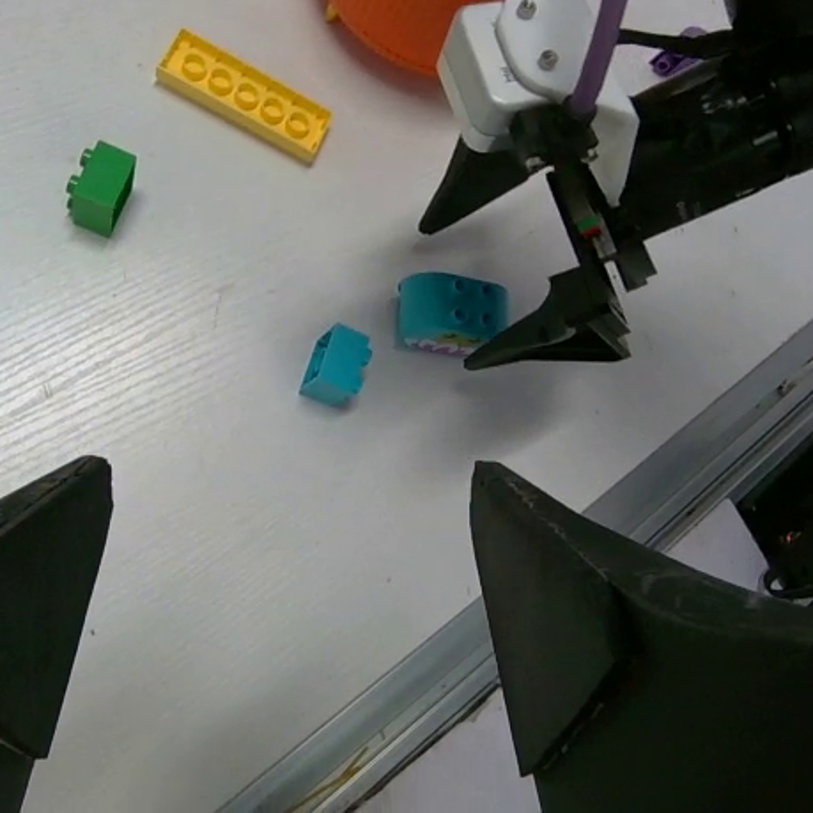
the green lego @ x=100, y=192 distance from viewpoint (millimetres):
323
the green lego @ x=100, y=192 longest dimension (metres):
0.04
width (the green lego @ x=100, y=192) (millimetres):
26
